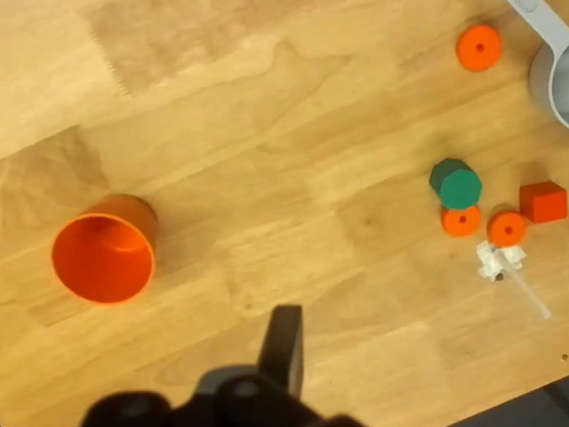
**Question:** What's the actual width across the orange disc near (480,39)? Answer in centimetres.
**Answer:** approx. 3.8 cm

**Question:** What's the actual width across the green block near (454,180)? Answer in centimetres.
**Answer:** approx. 3.7 cm

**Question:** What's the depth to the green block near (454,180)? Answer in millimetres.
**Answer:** approx. 536 mm

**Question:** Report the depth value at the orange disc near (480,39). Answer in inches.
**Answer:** approx. 20.5 in

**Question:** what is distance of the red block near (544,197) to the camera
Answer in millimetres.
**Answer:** approx. 558 mm

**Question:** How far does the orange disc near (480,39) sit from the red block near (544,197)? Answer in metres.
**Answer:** approx. 0.150 m

